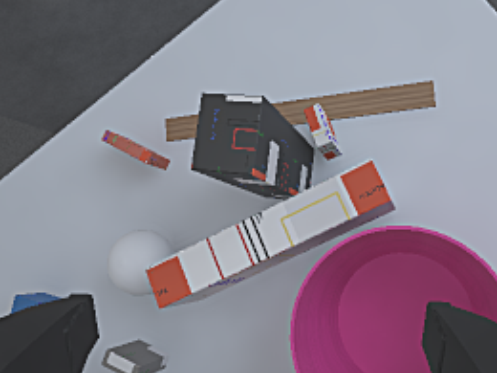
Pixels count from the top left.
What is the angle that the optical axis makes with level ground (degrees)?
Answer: 69
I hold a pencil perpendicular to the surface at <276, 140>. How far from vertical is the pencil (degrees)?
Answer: 90
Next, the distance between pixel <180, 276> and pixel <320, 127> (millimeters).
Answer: 154
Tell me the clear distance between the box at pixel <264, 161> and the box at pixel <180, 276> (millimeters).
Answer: 5
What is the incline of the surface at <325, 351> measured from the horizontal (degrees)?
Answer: 78
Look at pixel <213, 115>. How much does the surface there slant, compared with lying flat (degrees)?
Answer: 0
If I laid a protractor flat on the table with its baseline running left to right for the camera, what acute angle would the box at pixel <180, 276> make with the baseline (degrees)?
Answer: 23
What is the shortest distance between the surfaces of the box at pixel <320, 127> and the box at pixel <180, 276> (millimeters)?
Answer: 29
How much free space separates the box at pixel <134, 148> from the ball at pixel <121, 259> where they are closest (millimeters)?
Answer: 57
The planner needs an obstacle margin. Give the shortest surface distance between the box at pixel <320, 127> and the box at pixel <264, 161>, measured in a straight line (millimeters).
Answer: 8
